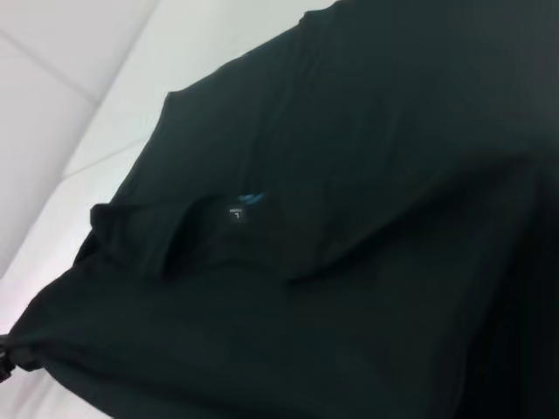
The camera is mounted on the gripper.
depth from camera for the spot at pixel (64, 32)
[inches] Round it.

approximately 39 inches

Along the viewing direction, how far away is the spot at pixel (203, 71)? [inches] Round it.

approximately 27 inches

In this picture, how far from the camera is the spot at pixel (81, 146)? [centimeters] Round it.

approximately 92 centimeters

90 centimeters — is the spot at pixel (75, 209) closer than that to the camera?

yes

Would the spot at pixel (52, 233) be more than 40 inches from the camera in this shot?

no

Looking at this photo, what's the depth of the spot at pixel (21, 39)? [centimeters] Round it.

approximately 95 centimeters

